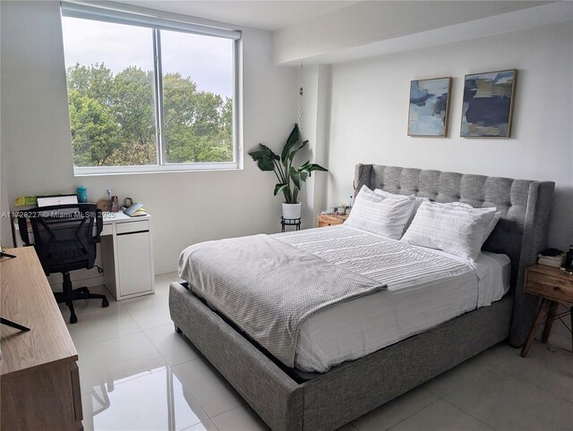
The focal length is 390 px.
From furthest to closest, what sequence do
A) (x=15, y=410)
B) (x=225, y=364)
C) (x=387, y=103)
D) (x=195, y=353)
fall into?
(x=387, y=103) → (x=195, y=353) → (x=225, y=364) → (x=15, y=410)

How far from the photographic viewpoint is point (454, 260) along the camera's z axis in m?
2.79

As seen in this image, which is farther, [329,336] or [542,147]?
[542,147]

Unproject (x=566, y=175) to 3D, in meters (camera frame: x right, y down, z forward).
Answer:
(2.00, -0.28, 2.82)

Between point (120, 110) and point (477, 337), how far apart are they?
3740 millimetres

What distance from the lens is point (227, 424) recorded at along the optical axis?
2.11 meters

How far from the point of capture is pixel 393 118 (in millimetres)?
3994

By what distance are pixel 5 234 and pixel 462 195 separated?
147 inches

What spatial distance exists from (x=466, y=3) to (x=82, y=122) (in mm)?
3413

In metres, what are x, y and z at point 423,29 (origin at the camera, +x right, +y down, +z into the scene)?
(1.05, -1.42, 3.03)

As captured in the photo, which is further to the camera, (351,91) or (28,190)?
(351,91)

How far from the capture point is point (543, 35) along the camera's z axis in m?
2.84

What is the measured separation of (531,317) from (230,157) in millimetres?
3451

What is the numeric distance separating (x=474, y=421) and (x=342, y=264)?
1.15 metres

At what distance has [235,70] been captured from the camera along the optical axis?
4617 millimetres

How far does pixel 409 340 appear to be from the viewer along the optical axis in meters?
2.24

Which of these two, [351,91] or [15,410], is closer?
[15,410]

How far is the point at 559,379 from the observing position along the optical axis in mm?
2518

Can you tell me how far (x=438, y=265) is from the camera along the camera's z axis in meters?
2.68

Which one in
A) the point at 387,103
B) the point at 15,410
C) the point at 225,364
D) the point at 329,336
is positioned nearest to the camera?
the point at 15,410

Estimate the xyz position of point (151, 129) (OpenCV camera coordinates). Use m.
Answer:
(-1.43, -0.92, 4.19)

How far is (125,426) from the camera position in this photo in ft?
6.81

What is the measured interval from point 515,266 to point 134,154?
12.0ft
